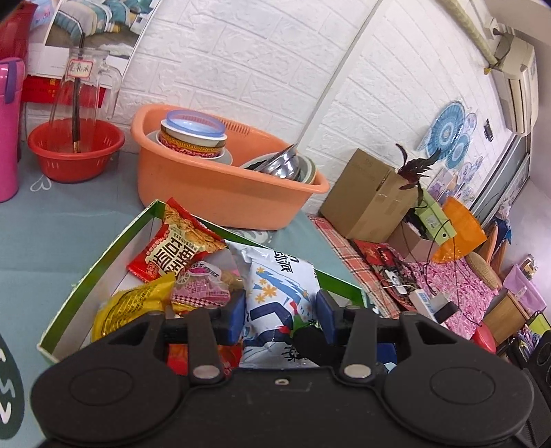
* **Euclidean the orange basin at (220, 193)–the red packet at (172, 245):** 10.8 centimetres
* **the cardboard carton at (368, 196) to the yellow packet at (131, 306) dist:** 66.2 centimetres
* **the red packet at (172, 245) vs the yellow packet at (131, 306) farther:** the red packet
* **deeper of the pink packet at (199, 286) and the point at (197, 89):** the point at (197, 89)
* **farther from camera (the cardboard carton at (368, 196) vs the green-rimmed cardboard box at (106, 256)):** the cardboard carton
* **the green-rimmed cardboard box at (106, 256) to the point at (400, 41) straight line:** 80.5 centimetres
* **3D dist the point at (357, 368) to the pink packet at (199, 286):** 17.3 centimetres
